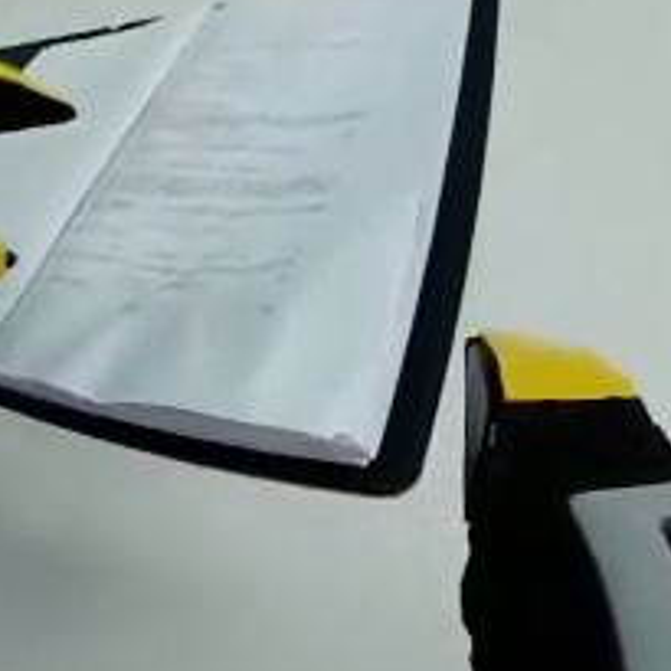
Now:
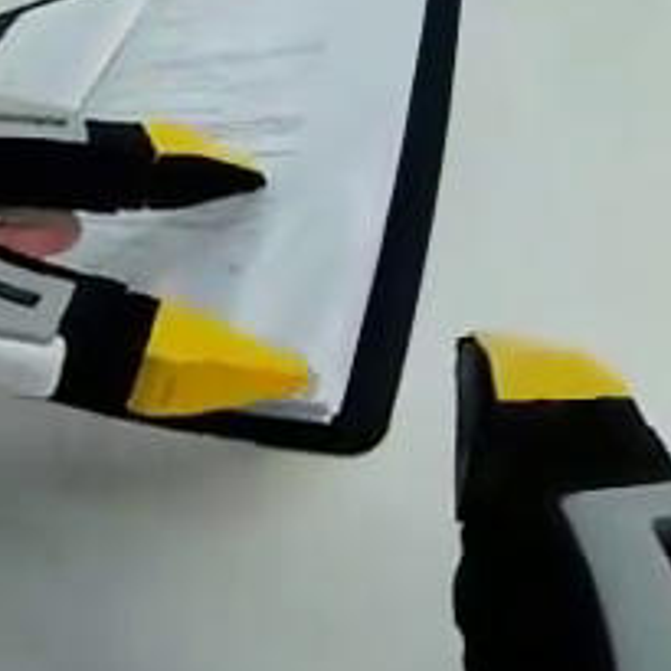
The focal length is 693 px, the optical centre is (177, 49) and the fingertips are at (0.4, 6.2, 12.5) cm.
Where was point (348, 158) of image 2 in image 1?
[386, 220]
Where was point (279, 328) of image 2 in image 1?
[313, 369]
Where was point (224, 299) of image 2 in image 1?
[257, 337]
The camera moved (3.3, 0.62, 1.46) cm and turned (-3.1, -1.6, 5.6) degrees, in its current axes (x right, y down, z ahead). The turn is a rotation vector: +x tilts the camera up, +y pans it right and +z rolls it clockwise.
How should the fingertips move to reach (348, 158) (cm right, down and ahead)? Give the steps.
Same point in image 1: (386, 220)
Lens distortion: too large to triangulate
Estimated depth ≈ 24.1 cm
Right of the camera ≈ 6.1 cm
Down from the camera ≈ 3.9 cm
From the fingertips = (right, down, depth) - fingertips = (6.1, 3.9, 24.1) - (0.4, 6.2, 12.5) = (5.7, -2.3, 11.6) cm
Between the fingers? no
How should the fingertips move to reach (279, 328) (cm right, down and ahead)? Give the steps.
Same point in image 1: (313, 369)
Lens distortion: too large to triangulate
Estimated depth ≈ 20.0 cm
Right of the camera ≈ 3.1 cm
Down from the camera ≈ 8.6 cm
From the fingertips = (right, down, depth) - fingertips = (3.1, 8.6, 20.0) - (0.4, 6.2, 12.5) = (2.7, 2.4, 7.5) cm
Between the fingers? no
